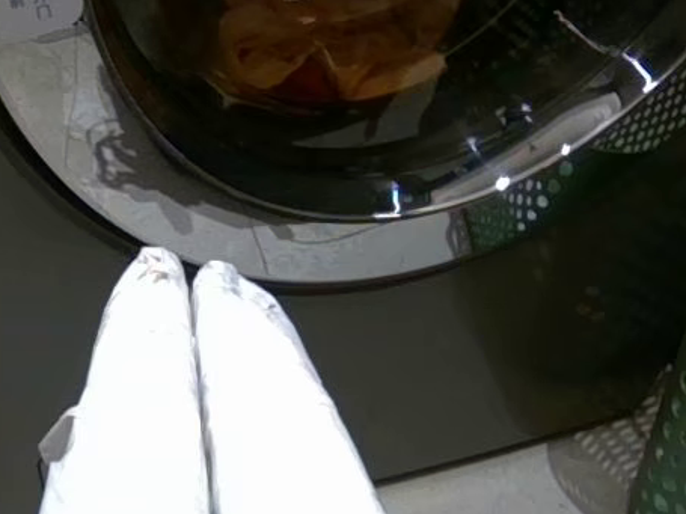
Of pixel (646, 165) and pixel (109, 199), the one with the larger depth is pixel (646, 165).
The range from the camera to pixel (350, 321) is 0.781 m.
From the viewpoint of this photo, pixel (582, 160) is 0.740 m away.
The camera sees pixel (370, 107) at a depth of 0.658 m.
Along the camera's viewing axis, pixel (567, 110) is 0.720 m out.
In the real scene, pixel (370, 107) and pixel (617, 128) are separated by 0.178 m, point to point.
